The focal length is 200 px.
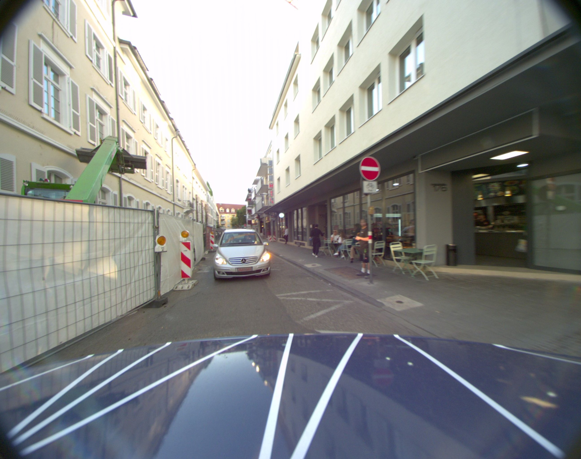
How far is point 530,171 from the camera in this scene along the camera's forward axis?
5.25 meters

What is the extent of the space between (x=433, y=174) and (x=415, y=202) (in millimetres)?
886

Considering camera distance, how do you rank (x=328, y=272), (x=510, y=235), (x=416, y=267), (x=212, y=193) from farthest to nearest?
(x=212, y=193) > (x=510, y=235) > (x=328, y=272) > (x=416, y=267)

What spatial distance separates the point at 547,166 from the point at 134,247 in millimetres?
9372

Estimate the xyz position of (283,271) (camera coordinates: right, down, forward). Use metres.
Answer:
(-0.33, 1.58, 8.15)

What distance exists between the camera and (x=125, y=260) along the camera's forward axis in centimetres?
354

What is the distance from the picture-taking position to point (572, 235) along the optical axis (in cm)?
466

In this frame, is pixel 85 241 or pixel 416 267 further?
pixel 416 267

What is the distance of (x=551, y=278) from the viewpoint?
485cm

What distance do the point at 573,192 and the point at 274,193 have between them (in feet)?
73.0

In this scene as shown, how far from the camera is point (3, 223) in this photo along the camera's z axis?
2043 millimetres

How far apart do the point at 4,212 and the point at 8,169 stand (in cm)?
697

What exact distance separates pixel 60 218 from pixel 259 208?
27.3 metres

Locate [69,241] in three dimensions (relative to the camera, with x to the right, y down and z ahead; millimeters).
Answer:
(-2866, 132, 2635)

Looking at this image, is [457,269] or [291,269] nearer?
[457,269]

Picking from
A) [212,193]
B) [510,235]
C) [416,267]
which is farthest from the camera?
[212,193]

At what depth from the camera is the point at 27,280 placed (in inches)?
88.5

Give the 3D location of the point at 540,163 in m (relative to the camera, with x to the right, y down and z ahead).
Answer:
(6.14, -1.68, 5.02)

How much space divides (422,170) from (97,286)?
7.56 meters

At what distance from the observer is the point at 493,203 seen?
8842mm

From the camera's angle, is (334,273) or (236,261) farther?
(334,273)

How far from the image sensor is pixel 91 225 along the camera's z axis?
9.56 ft

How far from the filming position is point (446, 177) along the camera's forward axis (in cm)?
589
